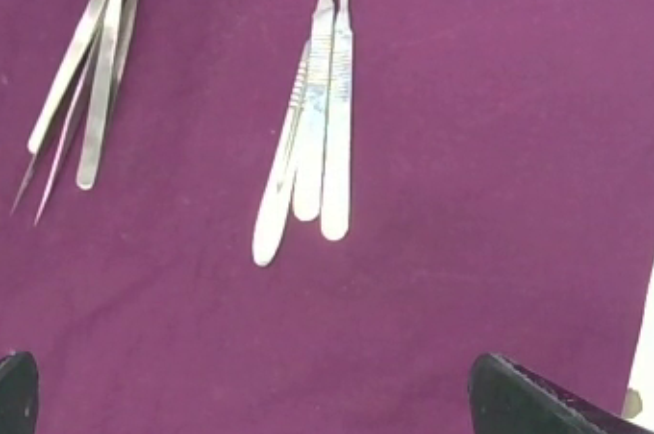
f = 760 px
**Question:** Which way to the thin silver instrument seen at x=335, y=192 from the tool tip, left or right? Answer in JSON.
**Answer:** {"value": "right"}

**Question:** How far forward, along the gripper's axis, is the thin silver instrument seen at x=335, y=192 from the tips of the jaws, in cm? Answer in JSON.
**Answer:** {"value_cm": 15.5}

